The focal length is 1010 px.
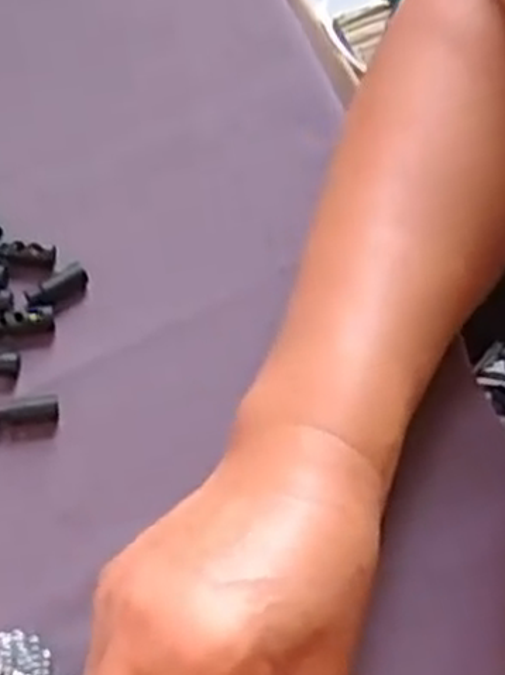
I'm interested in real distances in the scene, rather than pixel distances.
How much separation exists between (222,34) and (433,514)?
234mm

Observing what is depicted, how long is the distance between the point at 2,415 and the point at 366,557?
0.480 ft

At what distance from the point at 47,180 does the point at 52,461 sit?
0.120 m

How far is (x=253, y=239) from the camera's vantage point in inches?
16.50

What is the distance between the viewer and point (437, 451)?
36.5 cm

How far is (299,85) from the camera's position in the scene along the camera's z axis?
1.503ft

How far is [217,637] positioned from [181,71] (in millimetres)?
270

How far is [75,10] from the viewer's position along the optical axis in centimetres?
45.7

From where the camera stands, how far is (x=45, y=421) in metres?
0.373

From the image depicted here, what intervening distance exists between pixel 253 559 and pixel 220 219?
0.573 ft

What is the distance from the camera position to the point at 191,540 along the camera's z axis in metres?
0.299

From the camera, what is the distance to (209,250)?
41.7 cm

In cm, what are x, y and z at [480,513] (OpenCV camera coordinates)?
(8.4, 6.5, 36.5)

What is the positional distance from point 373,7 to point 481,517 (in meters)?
0.674

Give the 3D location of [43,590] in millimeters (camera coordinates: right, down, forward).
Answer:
(-73, 88, 345)

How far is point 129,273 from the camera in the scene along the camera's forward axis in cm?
40.6

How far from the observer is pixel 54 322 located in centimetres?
39.3

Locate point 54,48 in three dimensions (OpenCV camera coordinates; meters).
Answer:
(-0.084, -0.120, 0.451)
